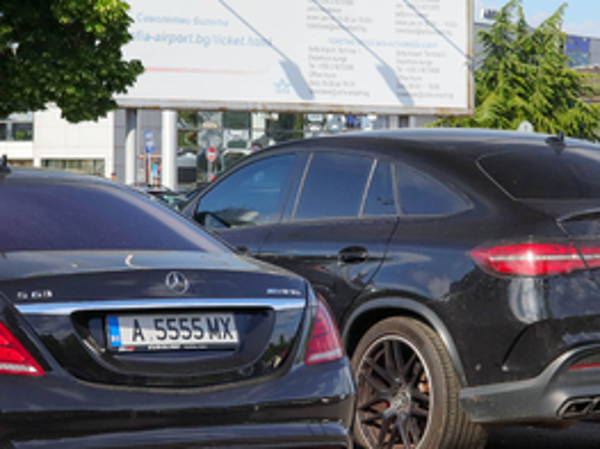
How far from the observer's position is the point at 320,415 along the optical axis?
232 inches

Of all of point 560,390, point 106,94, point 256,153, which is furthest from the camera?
point 106,94

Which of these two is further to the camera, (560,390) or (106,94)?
(106,94)

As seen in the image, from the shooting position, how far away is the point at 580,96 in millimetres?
46099

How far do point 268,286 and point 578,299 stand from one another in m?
2.02

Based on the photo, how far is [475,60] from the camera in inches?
1795

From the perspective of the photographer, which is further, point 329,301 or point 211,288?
point 329,301

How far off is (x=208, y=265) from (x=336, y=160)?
2.95m

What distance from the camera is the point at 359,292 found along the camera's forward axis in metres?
8.15

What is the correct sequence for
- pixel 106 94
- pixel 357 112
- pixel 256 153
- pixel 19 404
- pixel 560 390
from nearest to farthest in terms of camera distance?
pixel 19 404 → pixel 560 390 → pixel 256 153 → pixel 106 94 → pixel 357 112

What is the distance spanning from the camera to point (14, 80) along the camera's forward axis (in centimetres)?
2780

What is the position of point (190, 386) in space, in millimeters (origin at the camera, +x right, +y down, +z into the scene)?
(-376, 556, 5581)

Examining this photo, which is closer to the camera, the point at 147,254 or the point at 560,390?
the point at 147,254

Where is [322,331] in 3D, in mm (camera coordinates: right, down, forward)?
(84, 398, 6065)

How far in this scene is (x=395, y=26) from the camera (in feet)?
140

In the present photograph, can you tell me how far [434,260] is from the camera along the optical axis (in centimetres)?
781

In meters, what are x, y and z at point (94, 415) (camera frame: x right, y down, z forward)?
(-0.68, 0.63, 5.37)

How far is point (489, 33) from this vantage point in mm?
46951

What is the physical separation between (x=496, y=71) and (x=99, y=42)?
19.1 metres

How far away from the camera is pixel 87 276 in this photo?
218 inches

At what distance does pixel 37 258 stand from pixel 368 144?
3241 mm

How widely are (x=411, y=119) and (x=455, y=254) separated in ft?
130

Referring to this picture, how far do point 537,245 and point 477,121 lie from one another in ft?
129
